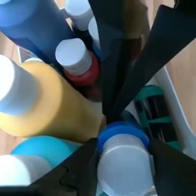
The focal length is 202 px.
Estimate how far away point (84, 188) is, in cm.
7.1
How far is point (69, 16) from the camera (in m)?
0.18
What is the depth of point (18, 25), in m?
0.14
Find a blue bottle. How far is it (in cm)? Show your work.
Position in the image: (122, 163)
Edge pixels: (98, 163), (150, 158)
Size in the image = sqrt((150 - 98)^2 + (163 - 158)^2) = 52 px
True size ≈ 2.3 cm
Depth = focal length * true size / size in the image = 202 * 2.3 / 52 = 8.9 cm
